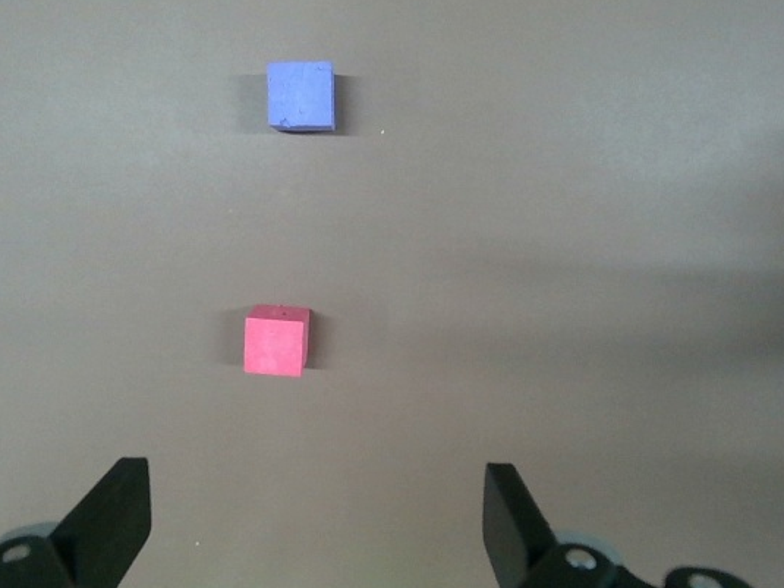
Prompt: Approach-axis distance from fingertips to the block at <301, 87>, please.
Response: Looks like 39.3 centimetres.

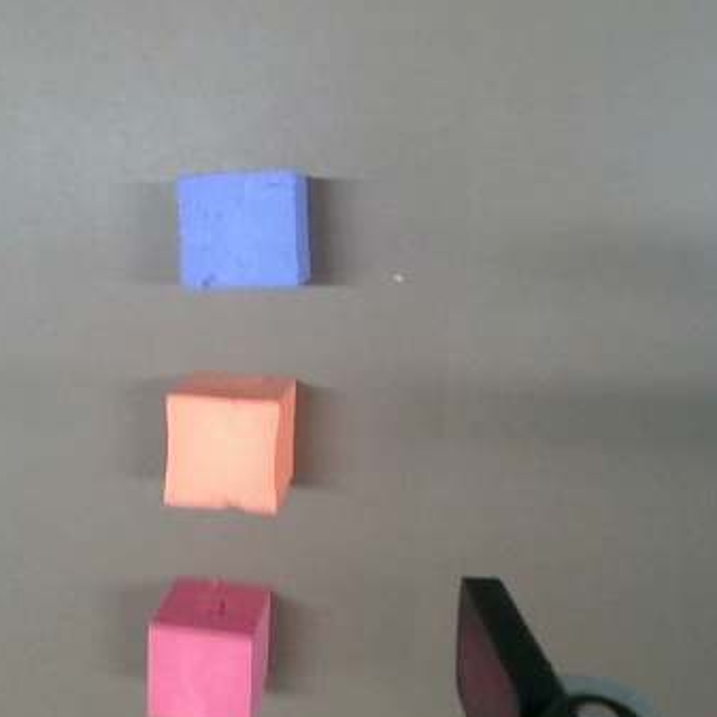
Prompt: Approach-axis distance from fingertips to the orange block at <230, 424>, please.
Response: Looks like 27.7 centimetres.

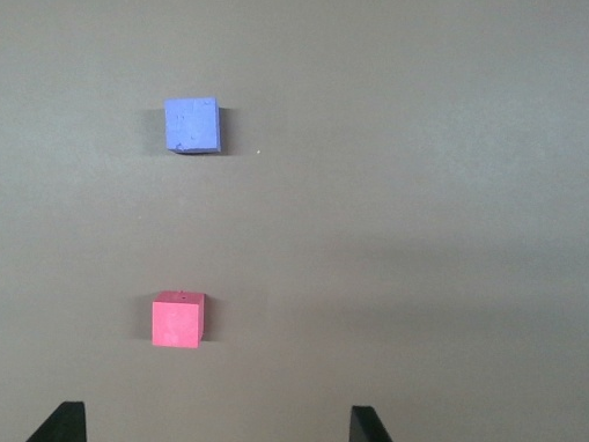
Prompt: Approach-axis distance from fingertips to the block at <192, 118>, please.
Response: Looks like 39.0 centimetres.

